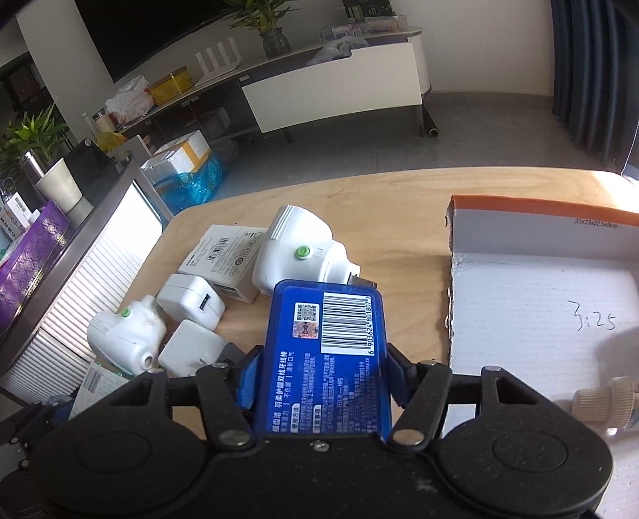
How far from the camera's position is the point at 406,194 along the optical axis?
250 millimetres

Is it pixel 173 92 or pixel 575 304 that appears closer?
pixel 575 304

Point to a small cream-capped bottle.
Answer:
[603, 403]

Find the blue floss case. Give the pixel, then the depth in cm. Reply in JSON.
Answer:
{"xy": [326, 351], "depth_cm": 12.0}

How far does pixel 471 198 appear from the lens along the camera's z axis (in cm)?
15.5

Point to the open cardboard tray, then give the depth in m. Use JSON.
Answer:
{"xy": [539, 248], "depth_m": 0.156}

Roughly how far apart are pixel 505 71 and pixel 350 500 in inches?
63.44

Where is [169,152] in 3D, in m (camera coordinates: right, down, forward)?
(-0.610, -0.511, 1.003)

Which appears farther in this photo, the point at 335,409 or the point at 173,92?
the point at 173,92

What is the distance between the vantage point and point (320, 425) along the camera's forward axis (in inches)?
3.94

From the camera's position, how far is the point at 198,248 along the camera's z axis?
0.814 ft

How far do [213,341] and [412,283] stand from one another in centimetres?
13.6

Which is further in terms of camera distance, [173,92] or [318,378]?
[173,92]

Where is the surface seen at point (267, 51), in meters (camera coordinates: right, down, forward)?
(-0.215, -0.920, 0.922)

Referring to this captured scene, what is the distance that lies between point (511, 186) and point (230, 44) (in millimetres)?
1419

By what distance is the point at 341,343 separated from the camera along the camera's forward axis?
12.3 cm

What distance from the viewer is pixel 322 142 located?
47.29 inches

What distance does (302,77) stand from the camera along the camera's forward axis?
80.4 centimetres

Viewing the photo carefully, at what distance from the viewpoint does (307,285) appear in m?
0.142

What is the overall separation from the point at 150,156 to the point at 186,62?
55.2 cm
